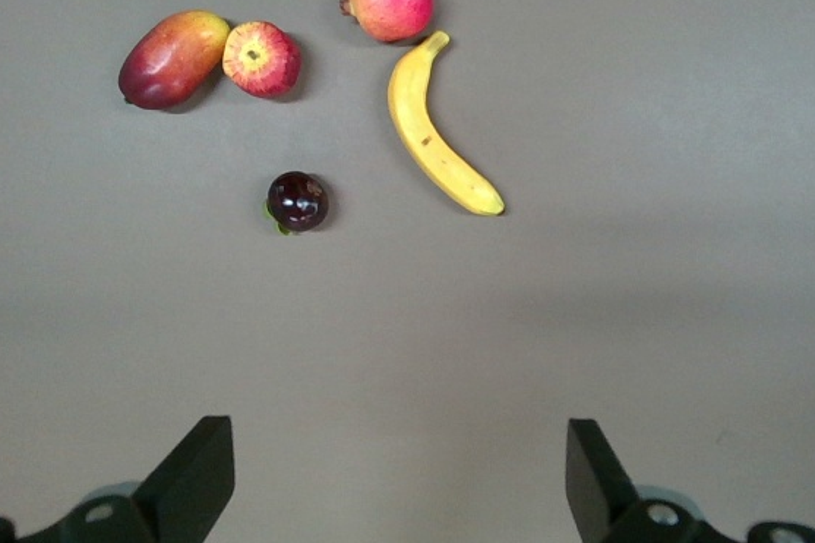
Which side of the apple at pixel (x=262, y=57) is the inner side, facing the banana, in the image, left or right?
Right.
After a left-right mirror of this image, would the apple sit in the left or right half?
Right.
